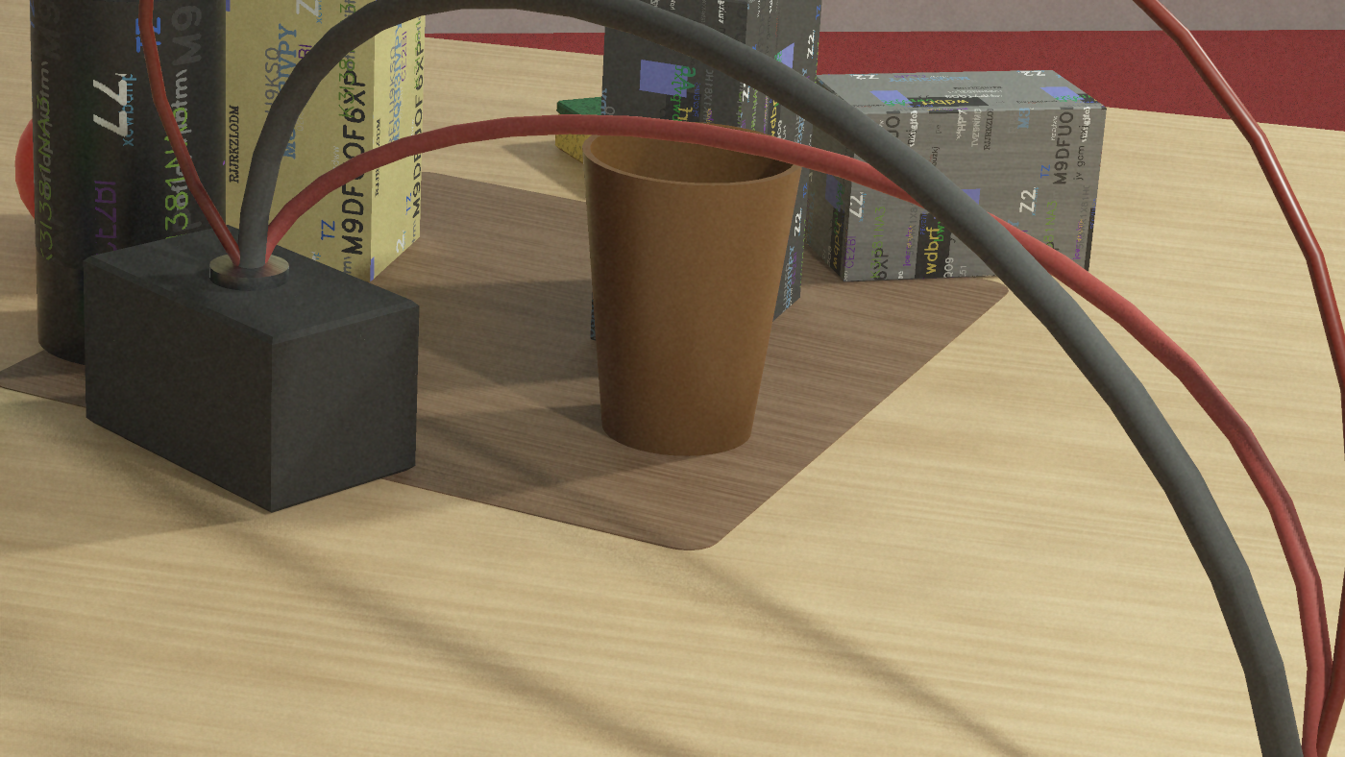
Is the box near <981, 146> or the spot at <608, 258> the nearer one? spot at <608, 258>
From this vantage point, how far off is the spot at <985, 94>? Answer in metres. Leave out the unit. 1.344
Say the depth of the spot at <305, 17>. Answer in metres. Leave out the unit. 1.261
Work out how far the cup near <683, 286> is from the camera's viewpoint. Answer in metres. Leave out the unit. 1.098
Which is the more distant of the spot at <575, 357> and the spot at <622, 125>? spot at <575, 357>
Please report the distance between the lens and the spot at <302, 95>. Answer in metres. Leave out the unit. 1.062
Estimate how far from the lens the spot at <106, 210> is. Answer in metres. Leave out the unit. 1.160
